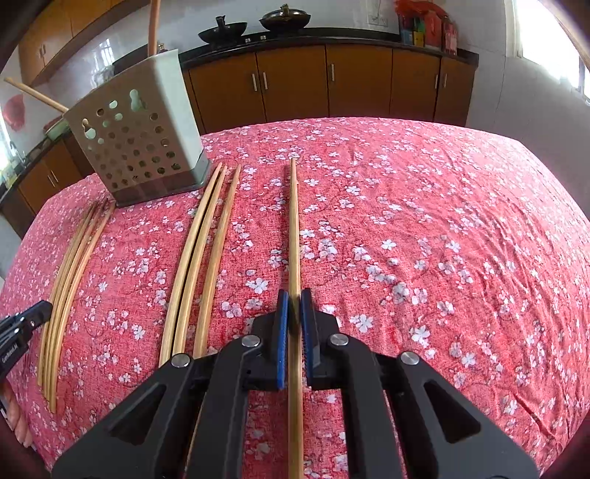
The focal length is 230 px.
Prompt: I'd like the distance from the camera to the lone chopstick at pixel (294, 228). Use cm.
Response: 16.4 centimeters.

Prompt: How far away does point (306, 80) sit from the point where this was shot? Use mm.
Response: 1057 millimeters.

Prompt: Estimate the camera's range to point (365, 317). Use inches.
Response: 4.8 inches.

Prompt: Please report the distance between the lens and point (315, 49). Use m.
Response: 0.914 meters.

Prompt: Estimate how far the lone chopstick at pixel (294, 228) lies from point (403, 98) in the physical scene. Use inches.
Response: 60.0 inches.

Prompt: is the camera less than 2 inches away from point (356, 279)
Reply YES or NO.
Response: NO.

